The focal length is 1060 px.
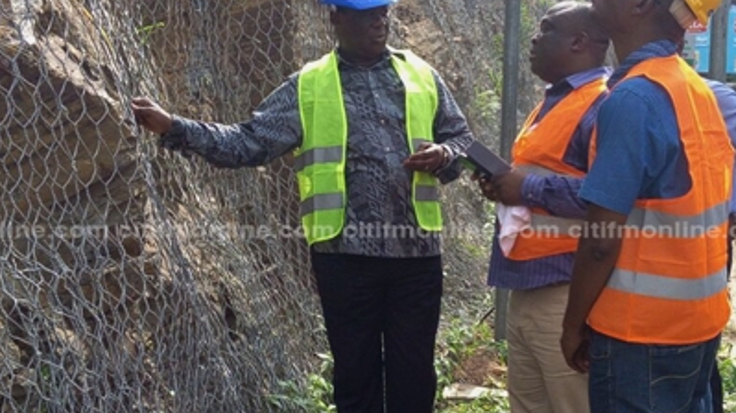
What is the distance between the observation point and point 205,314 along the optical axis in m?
3.54

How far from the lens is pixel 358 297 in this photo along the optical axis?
364cm

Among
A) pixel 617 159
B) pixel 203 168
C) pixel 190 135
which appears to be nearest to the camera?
pixel 617 159

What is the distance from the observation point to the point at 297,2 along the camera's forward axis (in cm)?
518

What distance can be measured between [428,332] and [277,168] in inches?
66.7

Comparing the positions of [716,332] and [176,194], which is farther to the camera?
[176,194]

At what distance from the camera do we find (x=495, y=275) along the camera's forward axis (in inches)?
145

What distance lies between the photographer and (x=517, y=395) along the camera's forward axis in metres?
3.70

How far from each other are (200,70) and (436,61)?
3.60m

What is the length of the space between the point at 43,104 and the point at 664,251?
67.4 inches

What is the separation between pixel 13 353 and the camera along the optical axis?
8.77 ft

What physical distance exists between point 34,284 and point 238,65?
8.28 feet

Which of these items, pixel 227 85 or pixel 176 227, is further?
pixel 227 85

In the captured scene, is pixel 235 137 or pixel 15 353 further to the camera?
pixel 235 137

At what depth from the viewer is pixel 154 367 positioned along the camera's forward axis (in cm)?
325

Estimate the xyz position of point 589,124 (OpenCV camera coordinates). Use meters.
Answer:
(0.72, -0.27, 3.43)

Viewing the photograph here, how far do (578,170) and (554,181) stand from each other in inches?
6.3

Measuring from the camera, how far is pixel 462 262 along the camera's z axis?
22.3ft

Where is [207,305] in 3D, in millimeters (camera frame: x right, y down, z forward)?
(-549, 338, 3629)

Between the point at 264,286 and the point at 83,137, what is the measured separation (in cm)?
144

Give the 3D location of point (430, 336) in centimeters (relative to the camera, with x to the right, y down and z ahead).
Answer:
(22, 46, 374)

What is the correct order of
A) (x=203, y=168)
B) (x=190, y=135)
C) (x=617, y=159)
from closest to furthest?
(x=617, y=159), (x=190, y=135), (x=203, y=168)

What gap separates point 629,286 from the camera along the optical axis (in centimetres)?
263
